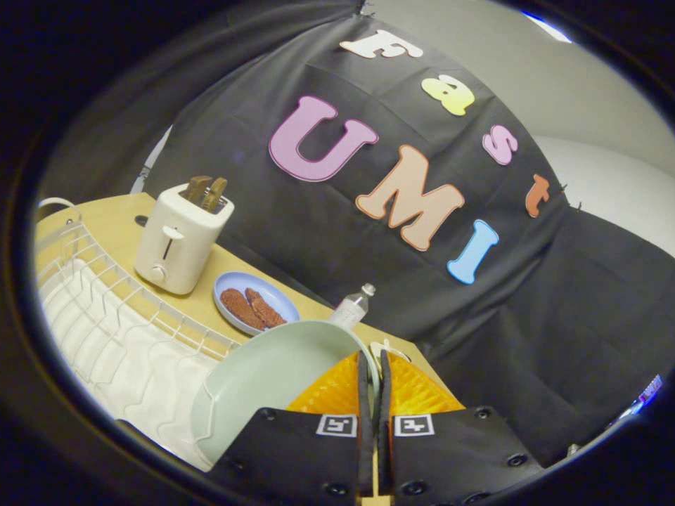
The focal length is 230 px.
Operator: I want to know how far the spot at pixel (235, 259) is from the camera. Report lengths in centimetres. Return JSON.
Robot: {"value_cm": 67.8}
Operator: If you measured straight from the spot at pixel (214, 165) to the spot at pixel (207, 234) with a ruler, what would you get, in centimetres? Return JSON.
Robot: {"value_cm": 51.3}
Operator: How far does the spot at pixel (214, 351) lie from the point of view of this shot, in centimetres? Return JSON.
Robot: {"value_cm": 31.7}
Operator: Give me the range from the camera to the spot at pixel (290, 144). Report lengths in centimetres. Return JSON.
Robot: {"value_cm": 70.8}
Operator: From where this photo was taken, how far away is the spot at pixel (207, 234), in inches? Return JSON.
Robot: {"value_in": 14.1}
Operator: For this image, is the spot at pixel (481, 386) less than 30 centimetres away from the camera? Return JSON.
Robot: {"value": false}
